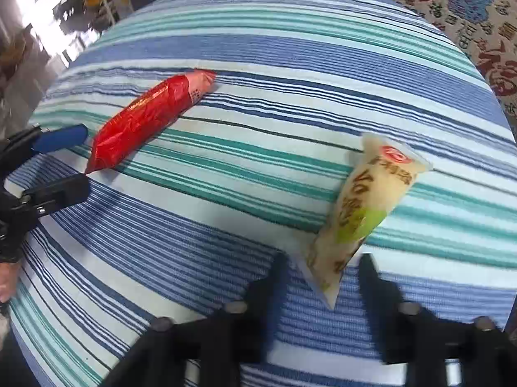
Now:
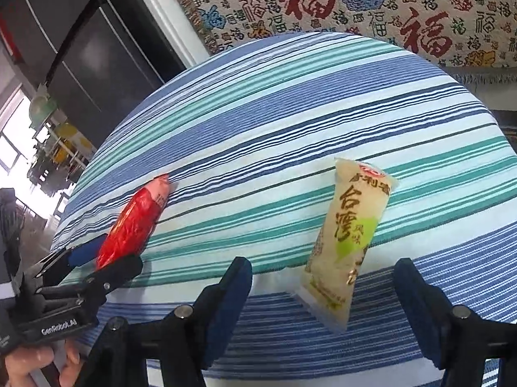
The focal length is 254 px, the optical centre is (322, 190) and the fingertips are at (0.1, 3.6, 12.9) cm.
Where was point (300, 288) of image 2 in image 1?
[302, 259]
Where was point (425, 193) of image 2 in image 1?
[436, 222]
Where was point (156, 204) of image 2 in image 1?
[189, 98]
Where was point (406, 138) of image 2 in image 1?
[456, 168]
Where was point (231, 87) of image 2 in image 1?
[312, 18]
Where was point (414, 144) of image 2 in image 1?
[459, 177]
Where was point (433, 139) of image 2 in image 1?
[475, 182]
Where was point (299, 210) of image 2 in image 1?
[338, 181]
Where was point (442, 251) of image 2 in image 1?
[431, 281]
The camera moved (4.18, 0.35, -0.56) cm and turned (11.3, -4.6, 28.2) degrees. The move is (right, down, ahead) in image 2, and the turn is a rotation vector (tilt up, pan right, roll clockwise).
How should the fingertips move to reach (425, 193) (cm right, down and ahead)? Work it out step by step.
Match in image 1: (436, 222)
Lens distortion: too large to triangulate
Depth ≈ 14.6 cm
Right of the camera ≈ 6.3 cm
Down from the camera ≈ 0.2 cm
From the fingertips = (right, down, depth) - fingertips = (6.3, 0.2, 14.6) - (0.1, 3.6, 12.9) = (6.2, -3.4, 1.7) cm
Is that point where the fingertips would close? no
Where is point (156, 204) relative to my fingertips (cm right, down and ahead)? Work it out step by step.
Match in image 1: (189, 98)
Lens distortion: too large to triangulate
Depth ≈ 19.2 cm
Right of the camera ≈ -14.8 cm
Down from the camera ≈ 1.3 cm
From the fingertips = (right, down, depth) - fingertips = (-14.8, 1.3, 19.2) - (0.1, 3.6, 12.9) = (-14.9, -2.3, 6.3) cm
Is that point where the fingertips would close? no
